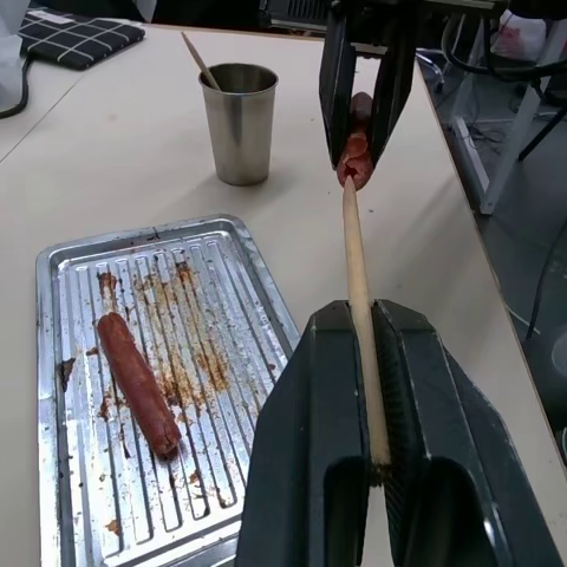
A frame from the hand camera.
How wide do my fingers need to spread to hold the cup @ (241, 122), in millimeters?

Somewhere near 52 millimeters.

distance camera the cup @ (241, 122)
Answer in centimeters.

Roughly 38.4 centimeters.

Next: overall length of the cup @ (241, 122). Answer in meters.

0.101 meters, roughly.

